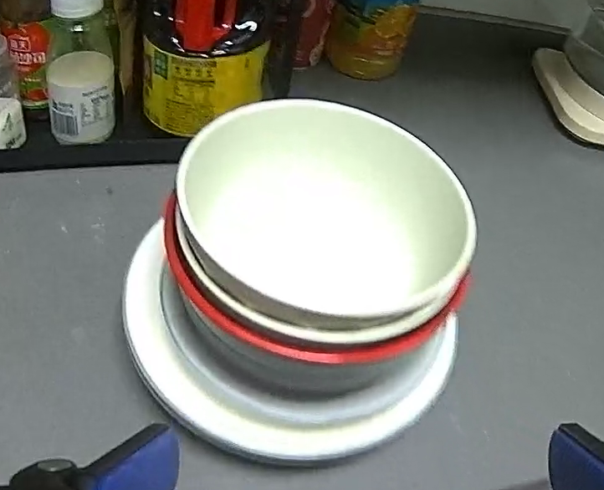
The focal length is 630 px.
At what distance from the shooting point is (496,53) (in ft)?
2.335

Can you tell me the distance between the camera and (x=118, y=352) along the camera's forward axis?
38.5cm

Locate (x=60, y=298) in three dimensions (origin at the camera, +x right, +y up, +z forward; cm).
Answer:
(-16.5, -3.4, 40.3)

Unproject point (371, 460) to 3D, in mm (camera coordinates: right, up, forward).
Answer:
(41, -131, 364)

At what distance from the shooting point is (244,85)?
1.518ft

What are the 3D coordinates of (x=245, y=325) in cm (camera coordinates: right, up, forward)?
(-2.7, -3.7, 29.2)

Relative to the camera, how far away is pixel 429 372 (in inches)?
14.51

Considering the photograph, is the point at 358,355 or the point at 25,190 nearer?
the point at 358,355

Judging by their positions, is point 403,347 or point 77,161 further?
point 77,161

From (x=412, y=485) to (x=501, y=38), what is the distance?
552 mm

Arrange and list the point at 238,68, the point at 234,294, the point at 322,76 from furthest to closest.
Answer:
the point at 322,76
the point at 238,68
the point at 234,294

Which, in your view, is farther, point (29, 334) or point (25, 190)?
point (25, 190)

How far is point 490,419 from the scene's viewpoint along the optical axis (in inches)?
15.48

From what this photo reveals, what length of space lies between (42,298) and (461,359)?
292 millimetres

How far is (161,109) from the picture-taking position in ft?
1.548

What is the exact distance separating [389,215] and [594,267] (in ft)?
0.841

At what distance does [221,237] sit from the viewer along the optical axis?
1.083ft

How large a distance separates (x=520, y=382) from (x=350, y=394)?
149mm

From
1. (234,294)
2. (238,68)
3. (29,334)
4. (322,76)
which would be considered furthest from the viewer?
(322,76)

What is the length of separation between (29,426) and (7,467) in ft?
0.097

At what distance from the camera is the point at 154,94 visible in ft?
1.536

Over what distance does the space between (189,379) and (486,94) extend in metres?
0.466

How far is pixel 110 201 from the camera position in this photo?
46.5 cm
